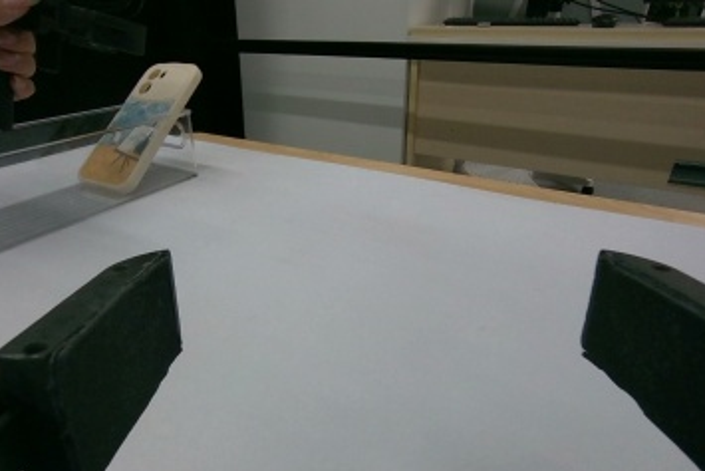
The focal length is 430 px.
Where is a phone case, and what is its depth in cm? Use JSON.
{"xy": [141, 124], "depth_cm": 45.6}
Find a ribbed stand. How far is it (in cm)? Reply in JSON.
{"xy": [28, 219], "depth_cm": 38.8}
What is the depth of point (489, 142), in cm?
145.2
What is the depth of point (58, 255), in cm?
33.6
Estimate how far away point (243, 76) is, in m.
1.80
